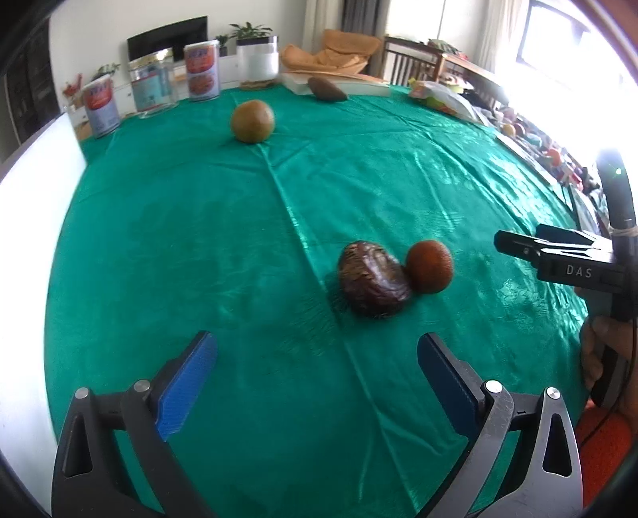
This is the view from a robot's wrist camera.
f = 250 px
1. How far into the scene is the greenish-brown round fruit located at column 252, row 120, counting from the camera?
Approximately 21.3 cm.
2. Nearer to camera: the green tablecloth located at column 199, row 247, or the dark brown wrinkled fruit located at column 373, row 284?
The dark brown wrinkled fruit.
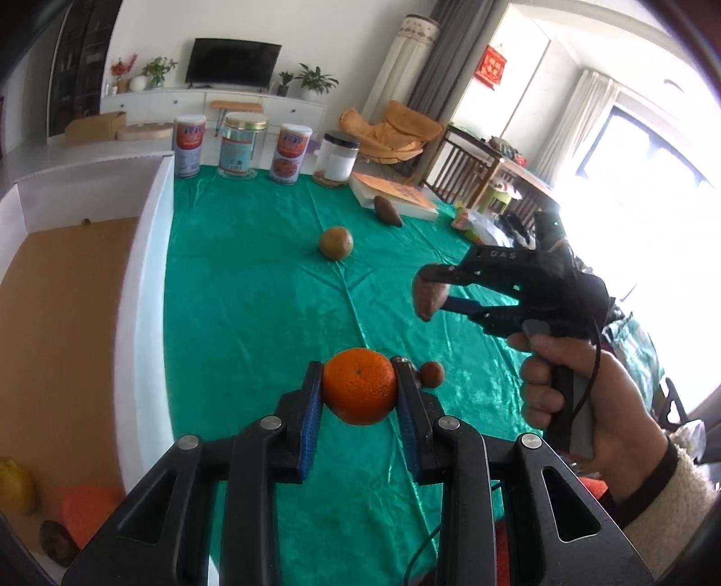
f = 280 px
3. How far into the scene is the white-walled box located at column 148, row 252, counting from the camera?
Approximately 18.2 cm.
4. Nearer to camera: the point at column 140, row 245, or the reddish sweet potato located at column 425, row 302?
The point at column 140, row 245.
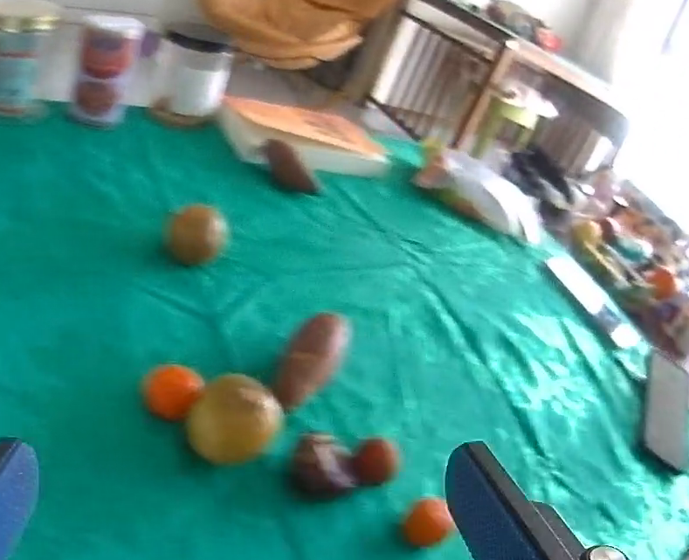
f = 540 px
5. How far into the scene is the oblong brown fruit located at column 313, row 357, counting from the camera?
Approximately 35.1 cm.
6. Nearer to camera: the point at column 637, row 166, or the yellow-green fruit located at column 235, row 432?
The yellow-green fruit located at column 235, row 432.
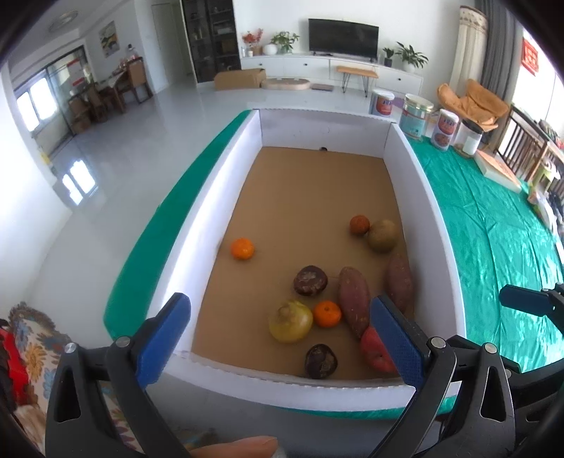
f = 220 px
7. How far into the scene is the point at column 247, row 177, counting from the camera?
Approximately 41.1 cm.
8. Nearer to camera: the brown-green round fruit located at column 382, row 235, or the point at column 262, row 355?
The point at column 262, row 355.
